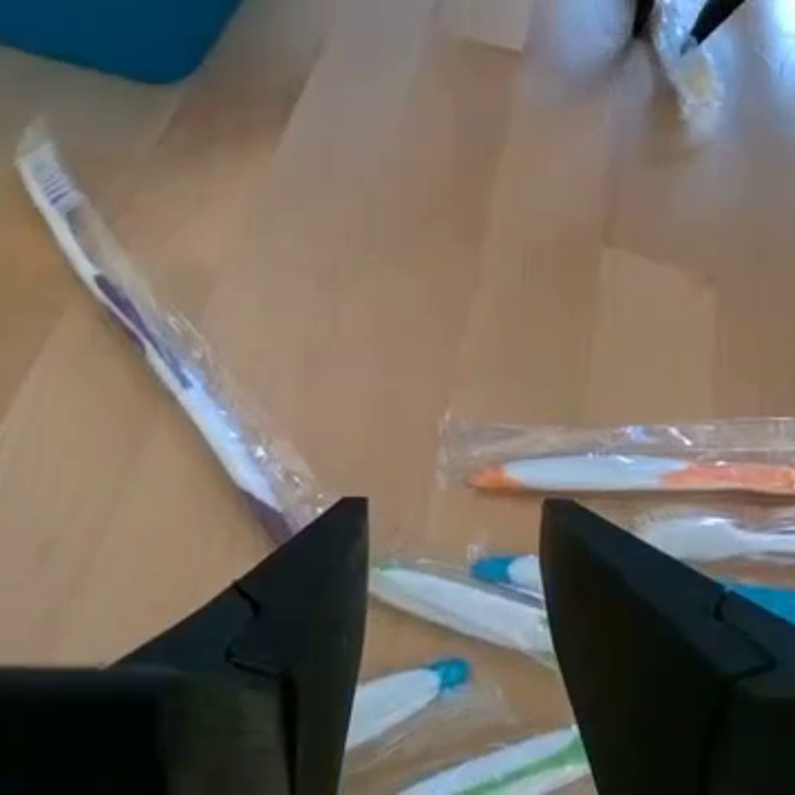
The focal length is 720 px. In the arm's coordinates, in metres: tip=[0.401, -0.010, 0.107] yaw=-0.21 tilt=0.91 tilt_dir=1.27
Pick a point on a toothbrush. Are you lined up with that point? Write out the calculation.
Toothbrush: pixel (391, 696)
Where the gripper would land if it went straight down: (380, 670)
Offset right in the image ≈ 0.003 m
Offset up in the image ≈ -0.006 m
Image right, in the arm's axes = (cos(yaw), sin(yaw)) = (cos(-0.21), sin(-0.21)) = (0.978, -0.208)
Image up, in the arm's axes = (-sin(yaw), cos(yaw)) = (0.208, 0.978)
Move = offset right * image right + offset up * image up = 0.003 * (0.978, -0.208) + (-0.006) * (0.208, 0.978) = (0.002, -0.006) m
Target = tip + move = (0.401, -0.010) + (0.002, -0.006) = (0.403, -0.016) m
Length of the move = sqrt(0.002^2 + (-0.006)^2) = 0.006 m
Lined up (within 0.02 m)? 0.006 < 0.02, so yes
